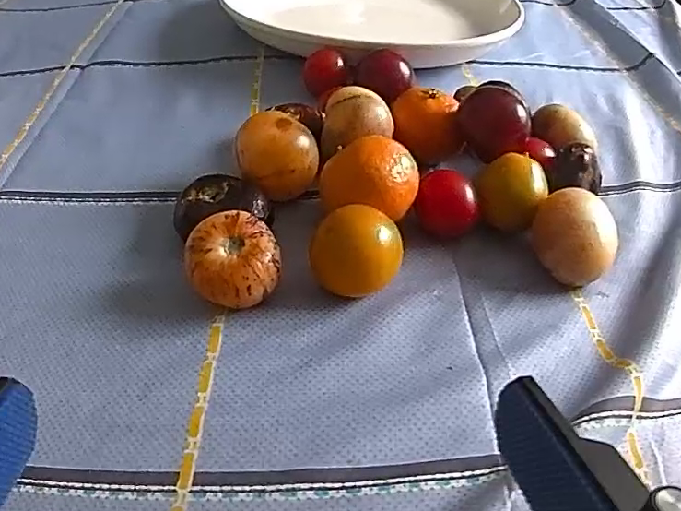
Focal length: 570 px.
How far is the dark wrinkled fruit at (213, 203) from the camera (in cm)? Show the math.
True size ≈ 4.3 cm
Opposite edges: (174, 212), (263, 192)
Size in pixels = √((263 − 174)² + (212 − 192)²) = 91 px
Distance = focal length × true size / size in pixels = 570 × 4.3 / 91 = 26.9 cm
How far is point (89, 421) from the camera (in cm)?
19.0
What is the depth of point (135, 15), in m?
0.514
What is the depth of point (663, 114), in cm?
35.4
